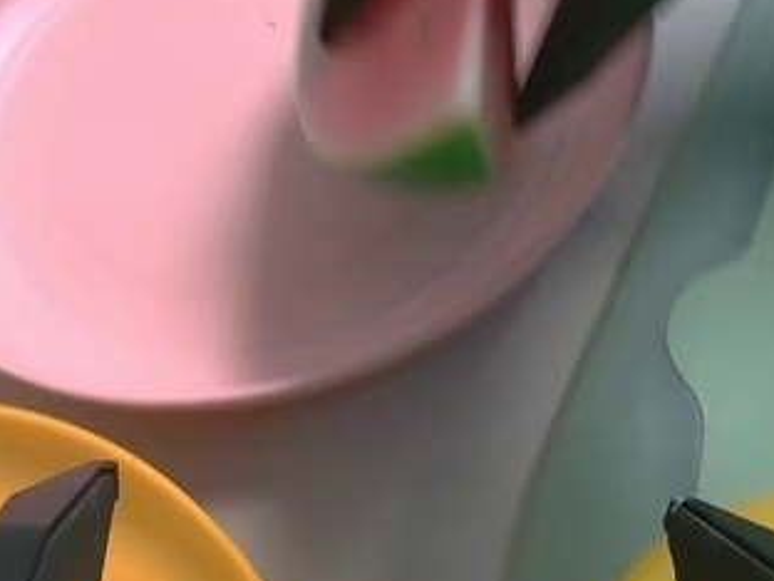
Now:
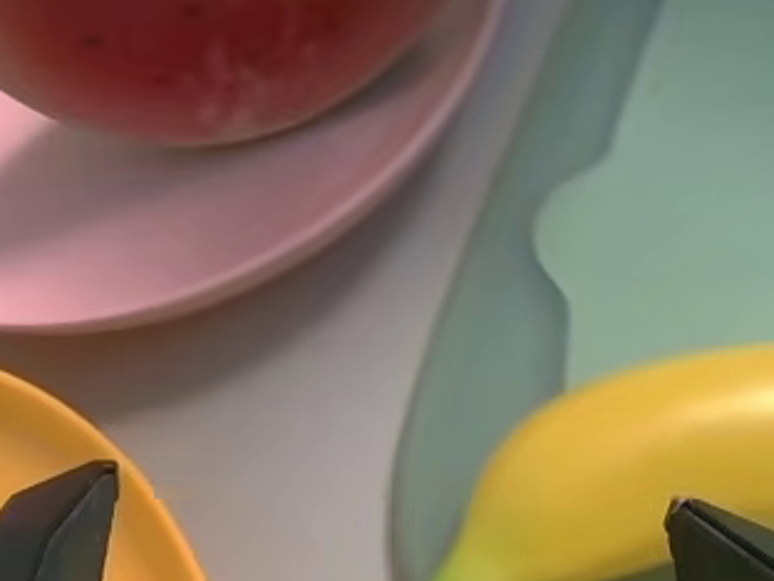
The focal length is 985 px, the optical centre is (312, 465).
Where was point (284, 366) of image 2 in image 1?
[394, 454]
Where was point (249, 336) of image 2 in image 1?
[358, 419]
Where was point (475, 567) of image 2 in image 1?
out of view
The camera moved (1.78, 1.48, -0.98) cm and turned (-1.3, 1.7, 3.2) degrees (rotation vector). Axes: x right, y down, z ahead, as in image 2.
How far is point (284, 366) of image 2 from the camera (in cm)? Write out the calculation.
Same point in image 1: (394, 454)
Lens distortion: small
Corrected for the turn = (394, 454) rotated by (1.3, -1.7, -3.2) degrees = (363, 428)
Shift in x = 363 − 284 = 79 px
Pixels from centre = 363 − 312 = 51 px
Depth = (focal length × move right − pixels from centre × move ahead) / shift = (985 × 1.78 − 51 × (-0.98)) / 79 = (1753.3 − (-49.98)) / 79 = 1803.28 / 79 = 22.8 cm
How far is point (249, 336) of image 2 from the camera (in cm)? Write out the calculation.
Same point in image 1: (358, 419)
Lens distortion: small
Corrected for the turn = (358, 419) rotated by (1.3, -1.7, -3.2) degrees = (326, 395)
Shift in x = 326 − 249 = 77 px
Pixels from centre = 326 − 312 = 14 px
Depth = (focal length × move right − pixels from centre × move ahead) / shift = (985 × 1.78 − 14 × (-0.98)) / 77 = (1753.3 − (-13.72)) / 77 = 1767.02 / 77 = 22.9 cm
